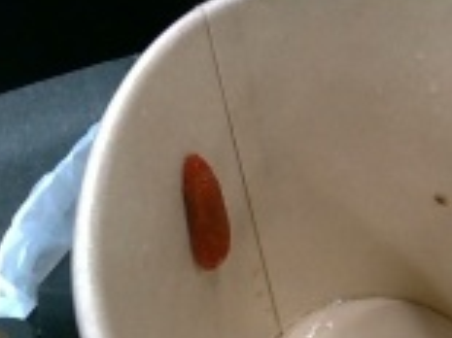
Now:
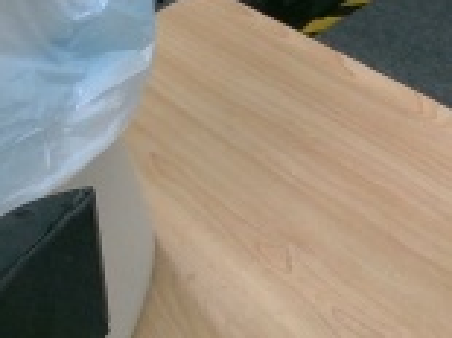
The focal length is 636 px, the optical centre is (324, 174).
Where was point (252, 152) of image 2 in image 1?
out of view
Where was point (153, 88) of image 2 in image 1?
out of view
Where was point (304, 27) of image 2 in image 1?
out of view
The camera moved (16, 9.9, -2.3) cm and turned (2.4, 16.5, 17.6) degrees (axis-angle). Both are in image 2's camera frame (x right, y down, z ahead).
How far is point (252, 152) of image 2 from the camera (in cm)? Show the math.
Match in image 1: out of view, so can't triangulate
Depth by eye ≈ 47.2 cm
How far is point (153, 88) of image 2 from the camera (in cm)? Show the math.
Match in image 1: out of view, so can't triangulate
Depth by eye ≈ 53.3 cm
